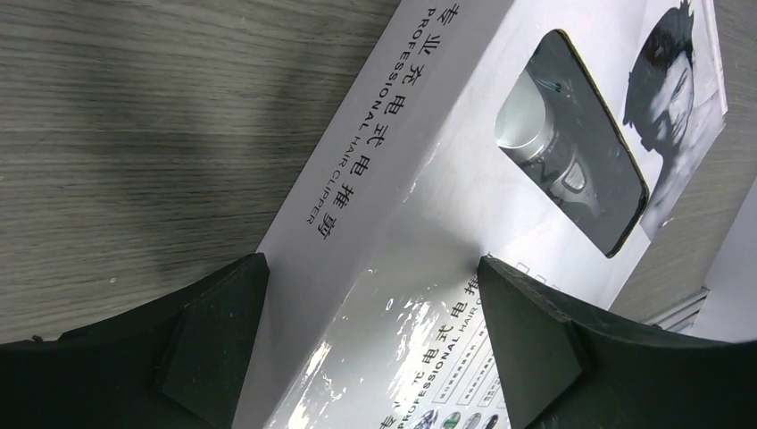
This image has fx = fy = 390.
How far are the pincers' tips from the white box located at (385, 230) (centimetres)? Roughly is fine.
Estimated at 3cm.
